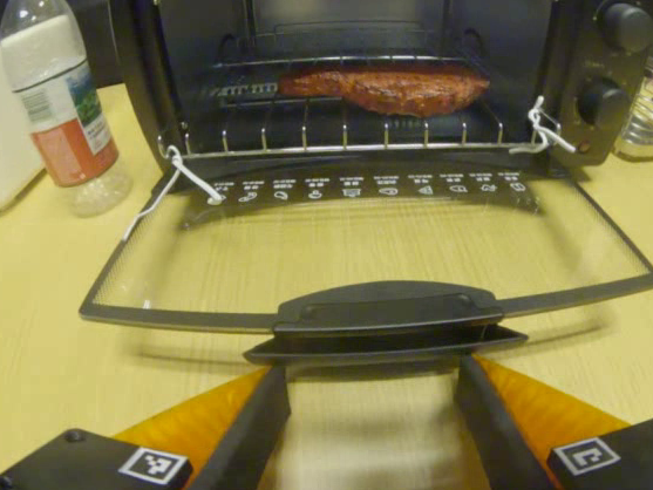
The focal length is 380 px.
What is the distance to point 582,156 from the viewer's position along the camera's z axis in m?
0.233

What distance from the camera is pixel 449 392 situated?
0.516 feet

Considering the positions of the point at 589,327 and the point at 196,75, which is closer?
the point at 589,327

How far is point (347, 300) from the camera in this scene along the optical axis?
0.480 feet

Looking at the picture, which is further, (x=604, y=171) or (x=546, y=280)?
(x=604, y=171)

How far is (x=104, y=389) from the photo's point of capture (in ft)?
0.543

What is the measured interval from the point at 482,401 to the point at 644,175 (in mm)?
323

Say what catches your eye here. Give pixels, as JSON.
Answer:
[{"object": "wire basket", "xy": [652, 109]}]

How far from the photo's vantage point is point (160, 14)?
0.176 meters

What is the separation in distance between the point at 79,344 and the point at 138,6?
0.233 meters

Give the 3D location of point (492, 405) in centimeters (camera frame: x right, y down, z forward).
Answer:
(5.3, 6.2, 10.5)

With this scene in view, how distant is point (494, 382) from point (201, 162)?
0.775ft

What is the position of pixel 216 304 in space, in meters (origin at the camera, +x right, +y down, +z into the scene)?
(-0.062, 0.039, 0.204)

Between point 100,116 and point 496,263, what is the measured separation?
30.8 cm

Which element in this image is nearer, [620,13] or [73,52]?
[620,13]

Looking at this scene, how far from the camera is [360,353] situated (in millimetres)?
139

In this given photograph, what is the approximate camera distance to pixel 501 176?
0.811ft

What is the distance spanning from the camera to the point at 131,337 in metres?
0.191
